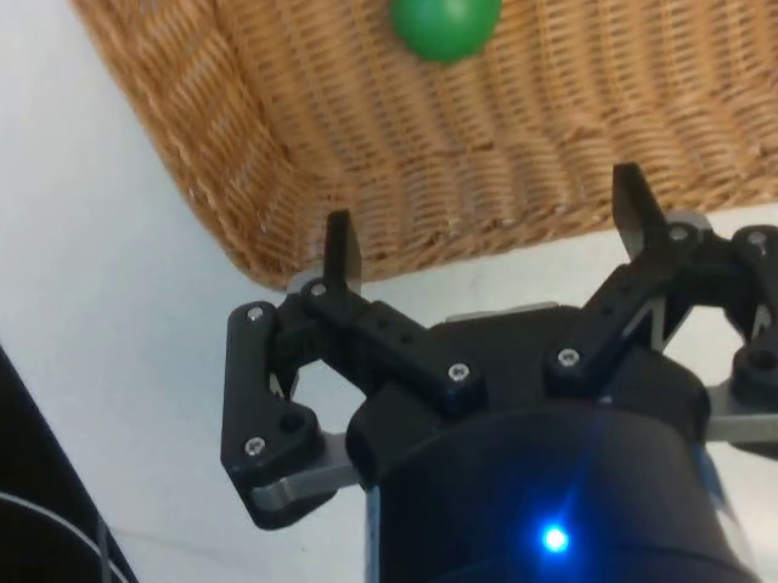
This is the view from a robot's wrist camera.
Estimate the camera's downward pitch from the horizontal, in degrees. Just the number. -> 52
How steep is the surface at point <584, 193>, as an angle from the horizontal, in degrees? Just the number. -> 65
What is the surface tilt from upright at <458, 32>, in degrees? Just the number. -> 69
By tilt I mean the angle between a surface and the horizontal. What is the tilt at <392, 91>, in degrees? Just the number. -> 1
